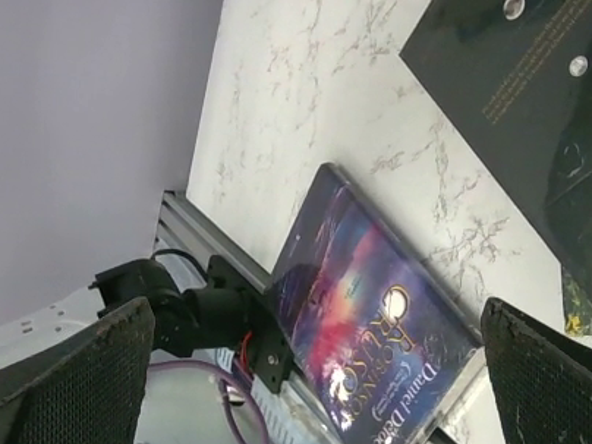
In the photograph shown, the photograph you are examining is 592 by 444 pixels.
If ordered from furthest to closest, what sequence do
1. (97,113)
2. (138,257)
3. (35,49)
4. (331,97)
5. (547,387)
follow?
(138,257) → (97,113) → (35,49) → (331,97) → (547,387)

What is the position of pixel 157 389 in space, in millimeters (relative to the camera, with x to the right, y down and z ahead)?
(-201, 244, 839)

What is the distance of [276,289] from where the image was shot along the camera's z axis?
0.538 metres

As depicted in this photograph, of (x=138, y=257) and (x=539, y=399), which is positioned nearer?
(x=539, y=399)

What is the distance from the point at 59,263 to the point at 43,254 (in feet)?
0.084

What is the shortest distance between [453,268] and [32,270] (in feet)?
2.080

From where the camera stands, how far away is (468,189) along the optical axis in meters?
0.376

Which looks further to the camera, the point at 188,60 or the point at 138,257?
the point at 138,257

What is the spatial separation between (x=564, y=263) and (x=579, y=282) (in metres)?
0.012

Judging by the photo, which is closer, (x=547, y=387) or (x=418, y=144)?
(x=547, y=387)

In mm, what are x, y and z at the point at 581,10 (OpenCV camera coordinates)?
(142, -105, 278)

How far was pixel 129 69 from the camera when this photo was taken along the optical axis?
0.779 metres

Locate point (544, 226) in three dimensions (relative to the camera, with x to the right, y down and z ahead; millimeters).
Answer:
(128, 2, 290)

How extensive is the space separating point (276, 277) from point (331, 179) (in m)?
0.117

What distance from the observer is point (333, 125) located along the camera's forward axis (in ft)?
1.676

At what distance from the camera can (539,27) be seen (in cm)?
29.8

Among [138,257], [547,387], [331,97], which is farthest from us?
[138,257]

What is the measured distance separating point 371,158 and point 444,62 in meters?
0.123

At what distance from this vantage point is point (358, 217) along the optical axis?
442 millimetres

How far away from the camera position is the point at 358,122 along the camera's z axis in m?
0.480

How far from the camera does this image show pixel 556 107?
28.7cm

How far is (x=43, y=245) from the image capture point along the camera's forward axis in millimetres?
802

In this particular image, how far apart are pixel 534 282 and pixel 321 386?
20.5 centimetres
